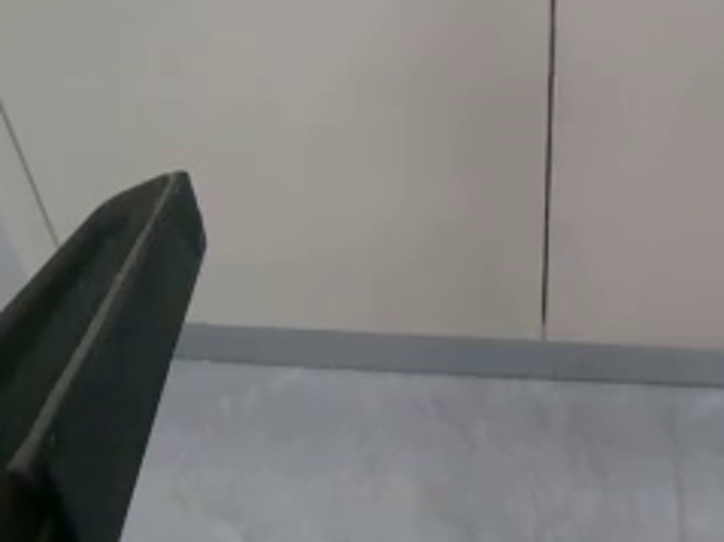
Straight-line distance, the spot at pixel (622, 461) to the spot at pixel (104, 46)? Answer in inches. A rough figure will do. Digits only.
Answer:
22
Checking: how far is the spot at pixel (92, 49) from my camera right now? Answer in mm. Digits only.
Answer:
722
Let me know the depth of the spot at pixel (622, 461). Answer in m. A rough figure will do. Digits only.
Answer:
0.90
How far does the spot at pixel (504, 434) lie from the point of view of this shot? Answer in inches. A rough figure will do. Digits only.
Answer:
37
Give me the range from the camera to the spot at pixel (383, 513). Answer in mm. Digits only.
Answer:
900
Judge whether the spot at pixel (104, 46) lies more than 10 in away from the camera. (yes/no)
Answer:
yes
